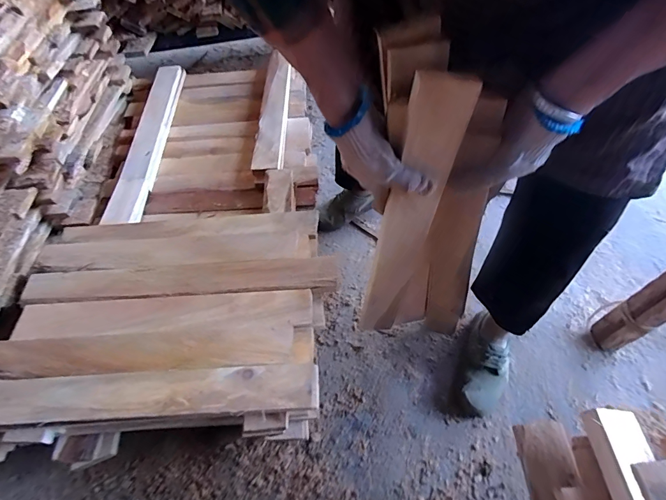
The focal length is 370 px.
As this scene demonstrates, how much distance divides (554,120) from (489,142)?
67 mm

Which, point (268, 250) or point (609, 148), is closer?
point (609, 148)

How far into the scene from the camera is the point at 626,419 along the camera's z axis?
39.6 centimetres

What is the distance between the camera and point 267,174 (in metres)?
0.853

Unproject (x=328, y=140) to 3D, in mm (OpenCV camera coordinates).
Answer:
(-14, -362, 1233)

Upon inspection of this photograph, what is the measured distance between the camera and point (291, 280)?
0.640 metres

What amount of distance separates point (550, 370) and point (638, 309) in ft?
0.658

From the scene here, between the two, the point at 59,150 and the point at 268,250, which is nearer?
the point at 268,250

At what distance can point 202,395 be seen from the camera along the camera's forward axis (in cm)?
54.0

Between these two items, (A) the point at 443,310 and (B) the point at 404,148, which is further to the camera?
(A) the point at 443,310

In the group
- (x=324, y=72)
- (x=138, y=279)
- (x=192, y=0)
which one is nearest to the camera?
(x=324, y=72)

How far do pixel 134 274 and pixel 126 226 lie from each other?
159 mm

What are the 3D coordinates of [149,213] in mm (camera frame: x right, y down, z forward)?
(-419, -84, 850)

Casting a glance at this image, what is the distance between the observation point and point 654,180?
1.360 feet

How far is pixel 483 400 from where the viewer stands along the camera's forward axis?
734 millimetres

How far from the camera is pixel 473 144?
0.425m

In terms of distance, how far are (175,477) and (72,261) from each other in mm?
450

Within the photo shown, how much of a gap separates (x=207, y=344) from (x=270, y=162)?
455 millimetres

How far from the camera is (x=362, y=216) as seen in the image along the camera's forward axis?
1014mm

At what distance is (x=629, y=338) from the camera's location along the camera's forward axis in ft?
2.441

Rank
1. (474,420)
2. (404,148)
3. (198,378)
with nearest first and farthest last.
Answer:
(404,148) → (198,378) → (474,420)

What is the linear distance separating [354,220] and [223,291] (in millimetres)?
493

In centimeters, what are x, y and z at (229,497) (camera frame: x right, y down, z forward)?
(-18.8, 45.1, 67.9)
